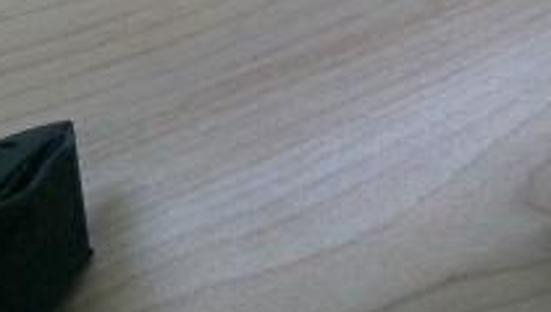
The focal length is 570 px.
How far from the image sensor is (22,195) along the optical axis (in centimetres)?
7.3

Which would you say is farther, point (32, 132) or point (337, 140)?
point (337, 140)

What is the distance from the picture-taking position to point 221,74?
4.47 inches

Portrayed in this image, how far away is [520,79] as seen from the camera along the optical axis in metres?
0.111

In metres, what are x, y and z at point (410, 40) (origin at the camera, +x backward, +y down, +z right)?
(-0.115, -0.024, 0.028)

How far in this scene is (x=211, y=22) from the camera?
0.119 metres

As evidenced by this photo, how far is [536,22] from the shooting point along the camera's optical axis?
0.381 feet

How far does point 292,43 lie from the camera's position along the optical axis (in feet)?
0.381

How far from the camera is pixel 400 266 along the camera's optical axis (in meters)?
0.097

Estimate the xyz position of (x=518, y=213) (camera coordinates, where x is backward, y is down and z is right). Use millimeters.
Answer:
(-100, 10, 43)

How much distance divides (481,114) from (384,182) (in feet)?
0.079

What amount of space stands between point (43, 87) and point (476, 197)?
8.6 centimetres

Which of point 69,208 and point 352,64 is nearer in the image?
point 69,208

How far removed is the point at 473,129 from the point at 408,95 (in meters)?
0.014

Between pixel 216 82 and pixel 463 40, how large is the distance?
51mm

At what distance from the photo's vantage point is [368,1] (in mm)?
120

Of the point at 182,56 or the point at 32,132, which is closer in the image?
the point at 32,132

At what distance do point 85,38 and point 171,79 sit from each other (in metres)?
0.022

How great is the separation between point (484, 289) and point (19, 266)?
71 mm

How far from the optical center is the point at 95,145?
0.356 feet

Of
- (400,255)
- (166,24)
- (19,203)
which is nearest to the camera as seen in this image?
(19,203)

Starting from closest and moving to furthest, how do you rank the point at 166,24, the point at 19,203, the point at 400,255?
the point at 19,203 < the point at 400,255 < the point at 166,24

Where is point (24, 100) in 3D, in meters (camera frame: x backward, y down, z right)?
(-0.113, -0.011, -0.049)
